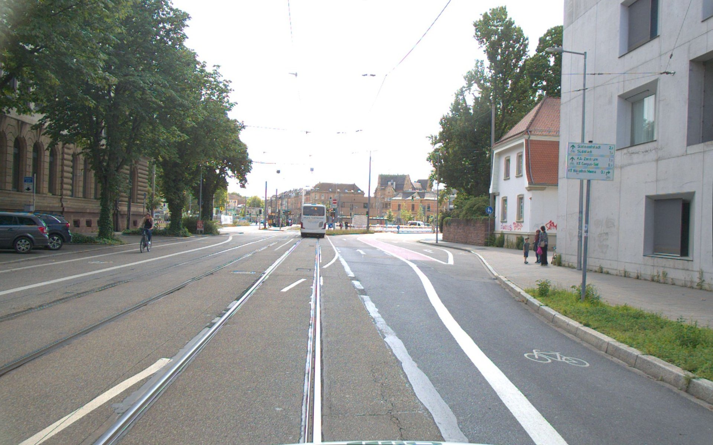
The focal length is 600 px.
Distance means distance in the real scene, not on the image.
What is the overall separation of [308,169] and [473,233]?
52.9ft

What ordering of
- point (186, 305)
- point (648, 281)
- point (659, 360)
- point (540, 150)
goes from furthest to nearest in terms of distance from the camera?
point (540, 150) > point (648, 281) > point (186, 305) > point (659, 360)

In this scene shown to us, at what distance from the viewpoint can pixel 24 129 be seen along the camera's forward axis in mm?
34129

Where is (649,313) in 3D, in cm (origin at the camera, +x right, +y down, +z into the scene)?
(528, 167, 1103)

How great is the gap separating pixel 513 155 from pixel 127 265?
34.2 meters

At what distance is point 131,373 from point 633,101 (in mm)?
21137

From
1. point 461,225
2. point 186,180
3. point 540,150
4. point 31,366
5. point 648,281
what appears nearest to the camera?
point 31,366

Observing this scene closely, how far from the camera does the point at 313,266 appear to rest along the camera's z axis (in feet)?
65.9

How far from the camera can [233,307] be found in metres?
10.6

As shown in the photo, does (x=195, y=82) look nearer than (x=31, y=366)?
No

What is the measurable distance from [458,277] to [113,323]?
43.3ft

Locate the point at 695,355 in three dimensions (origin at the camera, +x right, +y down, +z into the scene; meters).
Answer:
(4.01, 1.57, 7.22)

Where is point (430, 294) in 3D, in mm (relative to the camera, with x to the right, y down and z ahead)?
(1657, 1737, 14458)

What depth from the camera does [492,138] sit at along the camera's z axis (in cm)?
5327

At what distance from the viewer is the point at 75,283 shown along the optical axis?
1343 cm

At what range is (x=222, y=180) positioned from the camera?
2315 inches

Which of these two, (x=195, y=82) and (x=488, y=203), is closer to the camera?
(x=195, y=82)

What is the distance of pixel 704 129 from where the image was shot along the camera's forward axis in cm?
1793

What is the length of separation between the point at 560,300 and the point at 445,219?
173ft

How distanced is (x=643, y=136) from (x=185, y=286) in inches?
662

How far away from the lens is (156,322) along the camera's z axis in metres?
8.81

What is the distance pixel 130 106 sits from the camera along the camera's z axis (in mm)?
27636

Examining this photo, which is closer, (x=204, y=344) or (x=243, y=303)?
(x=204, y=344)
